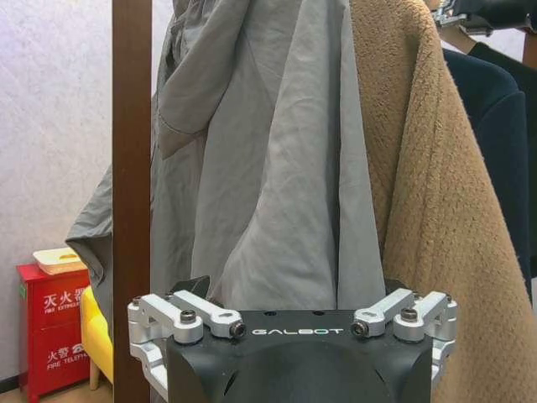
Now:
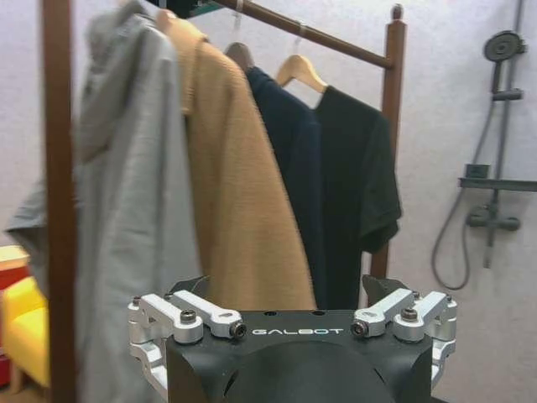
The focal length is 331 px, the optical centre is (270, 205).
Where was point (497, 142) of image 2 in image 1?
out of view
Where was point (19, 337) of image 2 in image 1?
[96, 337]
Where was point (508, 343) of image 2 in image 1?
out of view
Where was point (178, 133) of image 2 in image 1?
[354, 91]
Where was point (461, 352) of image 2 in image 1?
out of view
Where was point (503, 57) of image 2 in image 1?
out of view
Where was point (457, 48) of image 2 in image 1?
out of view
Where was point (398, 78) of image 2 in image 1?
out of view
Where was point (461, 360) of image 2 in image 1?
out of view
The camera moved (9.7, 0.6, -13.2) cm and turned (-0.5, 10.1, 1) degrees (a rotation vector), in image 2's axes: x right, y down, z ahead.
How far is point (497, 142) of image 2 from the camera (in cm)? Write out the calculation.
Match in image 1: out of view, so can't triangulate
Depth: about 141.1 cm
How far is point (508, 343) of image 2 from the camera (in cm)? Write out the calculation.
Match in image 1: out of view, so can't triangulate
Depth: about 141.8 cm
